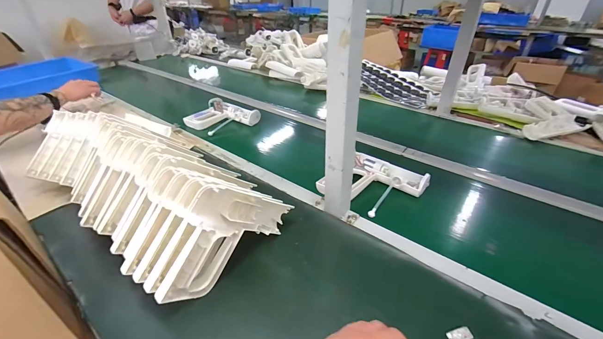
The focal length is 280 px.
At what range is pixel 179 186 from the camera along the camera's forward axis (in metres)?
0.421

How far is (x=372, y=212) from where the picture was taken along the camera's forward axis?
588 mm

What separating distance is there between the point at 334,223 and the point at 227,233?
21.9cm

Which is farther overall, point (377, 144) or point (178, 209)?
point (377, 144)

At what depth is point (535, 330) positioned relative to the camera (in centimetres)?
37.5

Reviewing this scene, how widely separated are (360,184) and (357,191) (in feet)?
0.068

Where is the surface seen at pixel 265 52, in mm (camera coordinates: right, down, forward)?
(-201, -661, 1584)

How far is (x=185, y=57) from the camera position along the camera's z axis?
1.985 m

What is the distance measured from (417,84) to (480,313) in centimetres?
108.6

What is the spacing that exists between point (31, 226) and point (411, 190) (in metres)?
0.825

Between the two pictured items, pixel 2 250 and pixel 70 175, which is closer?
pixel 2 250

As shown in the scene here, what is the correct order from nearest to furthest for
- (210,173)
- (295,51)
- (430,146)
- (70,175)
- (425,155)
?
(210,173)
(70,175)
(425,155)
(430,146)
(295,51)

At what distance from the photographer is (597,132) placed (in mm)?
856

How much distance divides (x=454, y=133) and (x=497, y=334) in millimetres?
814

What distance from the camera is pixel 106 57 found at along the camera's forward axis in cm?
185.3

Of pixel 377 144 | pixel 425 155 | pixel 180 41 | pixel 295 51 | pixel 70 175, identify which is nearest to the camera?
pixel 70 175

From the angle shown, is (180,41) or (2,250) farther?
(180,41)

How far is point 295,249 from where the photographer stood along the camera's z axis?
1.699ft

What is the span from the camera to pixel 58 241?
1.765 ft

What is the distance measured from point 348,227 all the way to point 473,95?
0.904m

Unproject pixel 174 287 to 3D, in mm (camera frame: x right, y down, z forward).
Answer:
(-183, 170, 402)

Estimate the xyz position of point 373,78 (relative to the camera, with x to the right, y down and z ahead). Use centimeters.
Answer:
(33.8, -42.6, 130.3)

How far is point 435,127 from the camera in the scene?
1072mm
